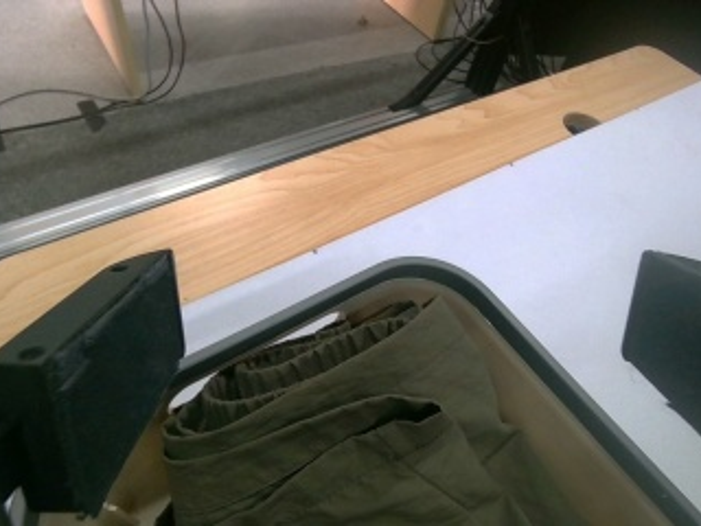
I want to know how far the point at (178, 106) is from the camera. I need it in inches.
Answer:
58.5 in
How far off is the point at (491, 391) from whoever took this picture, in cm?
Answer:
20.0 cm
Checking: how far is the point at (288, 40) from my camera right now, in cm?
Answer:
178.5 cm
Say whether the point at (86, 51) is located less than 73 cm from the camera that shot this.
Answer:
no
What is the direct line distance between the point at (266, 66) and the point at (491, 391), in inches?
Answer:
66.2 in
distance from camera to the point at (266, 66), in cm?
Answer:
166.8 cm
